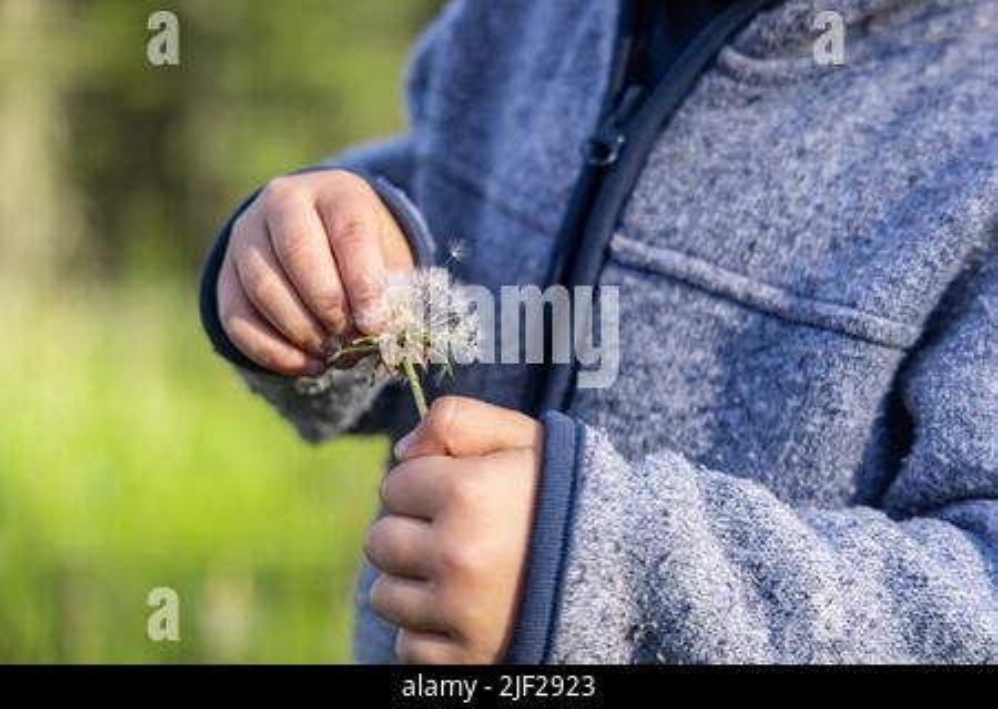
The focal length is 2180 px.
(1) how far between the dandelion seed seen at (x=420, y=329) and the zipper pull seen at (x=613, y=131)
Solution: About 133 mm.
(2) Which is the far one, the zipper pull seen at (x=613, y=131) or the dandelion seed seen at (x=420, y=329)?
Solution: The zipper pull.
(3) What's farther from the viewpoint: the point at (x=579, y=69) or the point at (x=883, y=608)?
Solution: The point at (x=579, y=69).
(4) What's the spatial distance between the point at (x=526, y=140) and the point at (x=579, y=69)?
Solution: About 28 mm.
